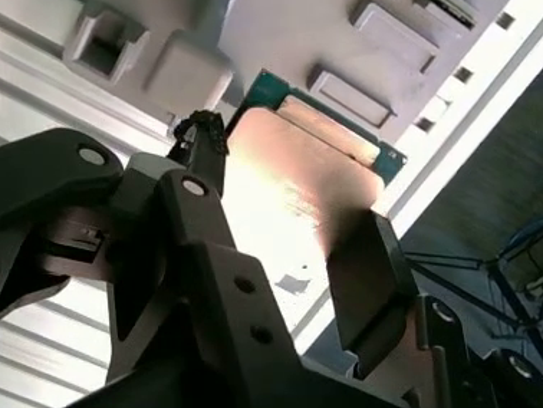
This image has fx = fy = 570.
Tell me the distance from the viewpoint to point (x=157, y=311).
3.8 inches
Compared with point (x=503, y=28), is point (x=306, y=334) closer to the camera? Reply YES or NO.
NO
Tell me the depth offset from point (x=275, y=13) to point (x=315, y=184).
-7.9 inches
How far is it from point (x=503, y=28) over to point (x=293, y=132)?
11.1 inches
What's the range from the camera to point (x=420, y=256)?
53.3 inches
